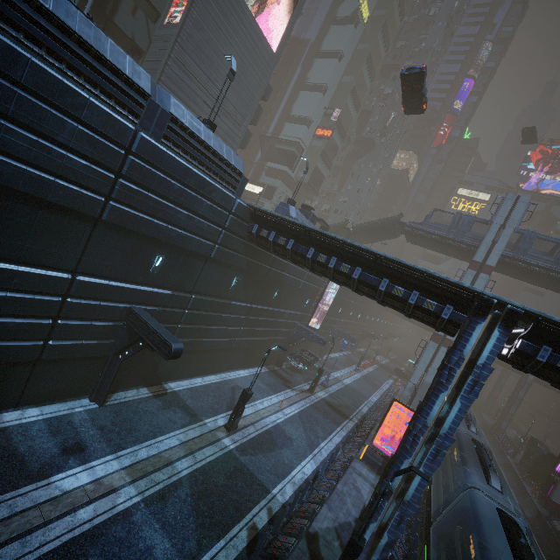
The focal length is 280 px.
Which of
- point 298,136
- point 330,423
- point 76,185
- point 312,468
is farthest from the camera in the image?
point 298,136

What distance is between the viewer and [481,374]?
408 inches

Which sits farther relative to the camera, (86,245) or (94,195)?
(86,245)

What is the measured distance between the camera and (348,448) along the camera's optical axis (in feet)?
62.2

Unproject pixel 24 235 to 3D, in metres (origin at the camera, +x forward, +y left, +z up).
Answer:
(9.16, 8.38, 1.45)

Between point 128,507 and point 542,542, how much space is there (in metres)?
30.2

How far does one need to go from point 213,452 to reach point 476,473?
49.4ft

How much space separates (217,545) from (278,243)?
13.1 metres

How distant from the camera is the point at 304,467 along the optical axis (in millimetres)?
15727

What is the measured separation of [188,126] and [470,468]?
82.6 feet

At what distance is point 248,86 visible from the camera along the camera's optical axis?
1023 inches

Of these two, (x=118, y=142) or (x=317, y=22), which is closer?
(x=118, y=142)

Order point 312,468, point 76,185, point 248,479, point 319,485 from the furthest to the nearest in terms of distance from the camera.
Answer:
point 312,468
point 319,485
point 248,479
point 76,185

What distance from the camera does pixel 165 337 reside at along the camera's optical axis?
11.6 m

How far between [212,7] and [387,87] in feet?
174

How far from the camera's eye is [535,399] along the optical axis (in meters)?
77.1

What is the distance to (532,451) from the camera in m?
34.3

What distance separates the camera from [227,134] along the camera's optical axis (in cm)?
2636

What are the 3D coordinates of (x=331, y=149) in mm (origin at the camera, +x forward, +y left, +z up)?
(51562, -9426, 24089)

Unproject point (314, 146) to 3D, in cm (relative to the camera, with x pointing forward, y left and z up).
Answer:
(4959, -612, 2363)

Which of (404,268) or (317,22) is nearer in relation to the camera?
(404,268)

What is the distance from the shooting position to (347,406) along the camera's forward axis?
27172mm

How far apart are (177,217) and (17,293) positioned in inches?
251
